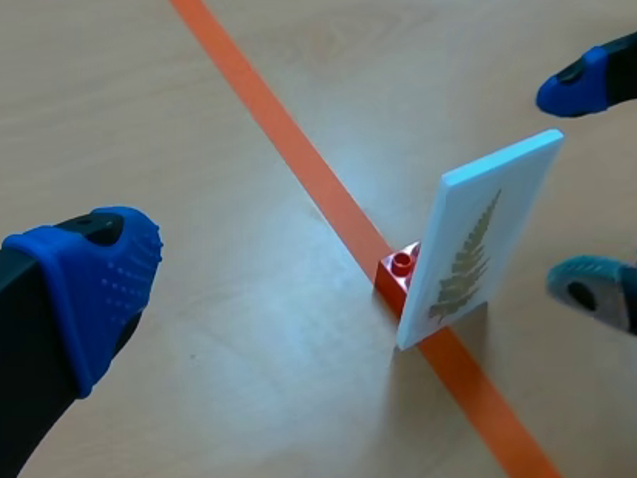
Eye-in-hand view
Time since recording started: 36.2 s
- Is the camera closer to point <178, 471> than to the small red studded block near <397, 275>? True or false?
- True
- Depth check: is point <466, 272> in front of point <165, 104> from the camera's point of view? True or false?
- True
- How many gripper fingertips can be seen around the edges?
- Three
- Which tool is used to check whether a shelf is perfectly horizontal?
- A spirit level
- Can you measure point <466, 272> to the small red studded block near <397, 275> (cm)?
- 4.4 centimetres
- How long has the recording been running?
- It has been running for 36.2 seconds.
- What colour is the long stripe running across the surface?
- The stripe is orange.
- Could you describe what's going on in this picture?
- A thin, pale tile with a fern-like leaf design stands tilted against a small red studded brick on a light wood-look surface. An orange stripe runs diagonally across the surface beneath them. Dark gripper fingers with blue and teal tips reach in from the left and right edges.
